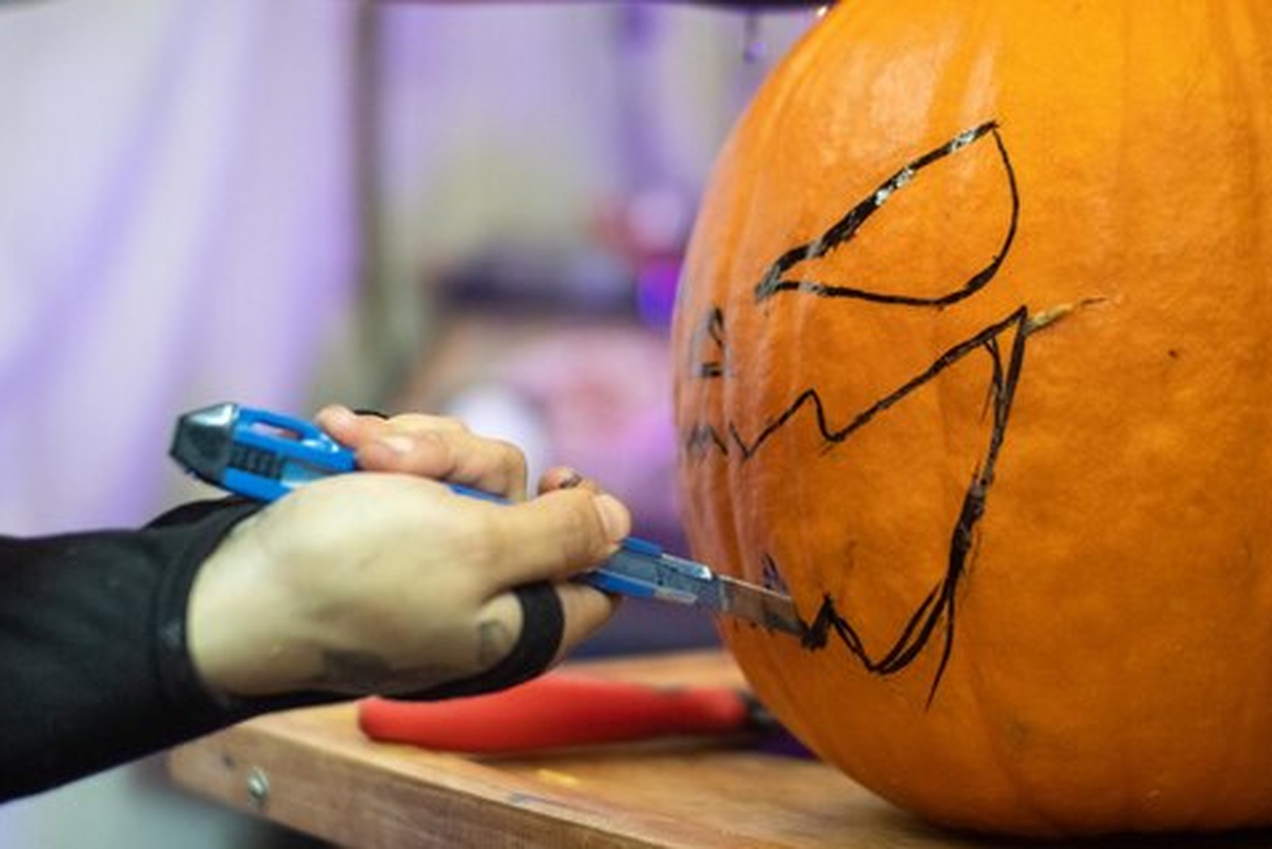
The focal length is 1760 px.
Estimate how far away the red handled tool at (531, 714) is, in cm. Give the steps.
Edge pixels: (361, 731), (742, 693)
Real span across the view ≈ 21.3 cm
Span in pixels = sqrt((742 - 361)^2 + (731 - 693)^2) = 383 px
Distance from the camera = focal length * real span / span in pixels = 1760 * 21.3 / 383 = 97.9 cm
